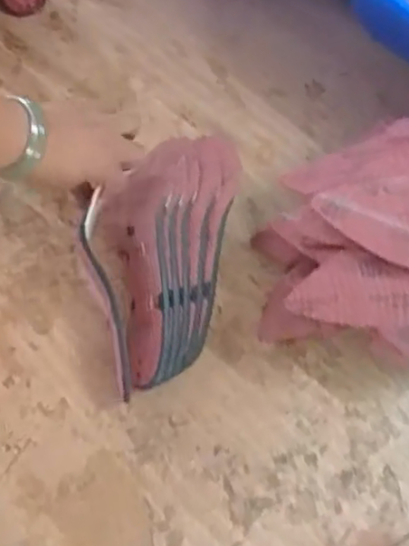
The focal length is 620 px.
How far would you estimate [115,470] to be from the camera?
585 mm

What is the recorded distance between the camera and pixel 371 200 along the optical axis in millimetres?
524

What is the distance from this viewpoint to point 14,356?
608 millimetres

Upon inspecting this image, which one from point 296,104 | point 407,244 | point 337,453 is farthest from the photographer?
point 296,104

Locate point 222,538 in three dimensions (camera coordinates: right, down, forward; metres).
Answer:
(0.015, 0.224, 0.577)

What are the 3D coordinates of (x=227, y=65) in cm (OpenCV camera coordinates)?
(2.9, -25.7, 73.9)

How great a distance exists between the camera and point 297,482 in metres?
0.593

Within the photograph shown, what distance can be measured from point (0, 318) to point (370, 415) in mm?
366

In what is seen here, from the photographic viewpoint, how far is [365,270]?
1.719 feet

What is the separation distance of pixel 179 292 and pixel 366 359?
198 mm

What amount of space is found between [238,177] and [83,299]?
0.197 m

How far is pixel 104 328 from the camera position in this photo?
24.49 inches

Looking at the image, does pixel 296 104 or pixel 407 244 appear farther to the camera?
pixel 296 104

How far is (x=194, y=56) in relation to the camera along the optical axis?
2.436 ft

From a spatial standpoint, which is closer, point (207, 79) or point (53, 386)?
point (53, 386)

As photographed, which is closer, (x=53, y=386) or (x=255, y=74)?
(x=53, y=386)

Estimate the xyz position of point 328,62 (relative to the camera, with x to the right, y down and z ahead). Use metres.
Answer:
(0.152, -0.258, 0.728)

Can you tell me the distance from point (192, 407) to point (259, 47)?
1.423 feet

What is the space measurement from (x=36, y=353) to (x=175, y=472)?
0.555 ft

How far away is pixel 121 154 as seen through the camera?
0.573m

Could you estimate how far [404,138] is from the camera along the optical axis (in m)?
0.586

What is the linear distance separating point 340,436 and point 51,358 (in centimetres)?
28.2

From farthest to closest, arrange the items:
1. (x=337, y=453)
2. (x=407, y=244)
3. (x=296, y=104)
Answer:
(x=296, y=104), (x=337, y=453), (x=407, y=244)
